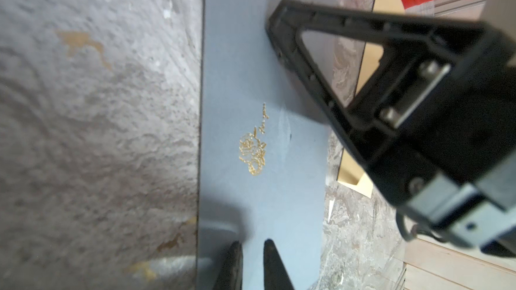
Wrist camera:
How far should I advance the hand so its fingertips are level with the small gold emblem seen at 252,152?
=> 2.2 centimeters
What vertical jog, in the gripper's frame, puts the fingertips in line with the small gold emblem seen at 252,152?
=> 3.7 centimeters up
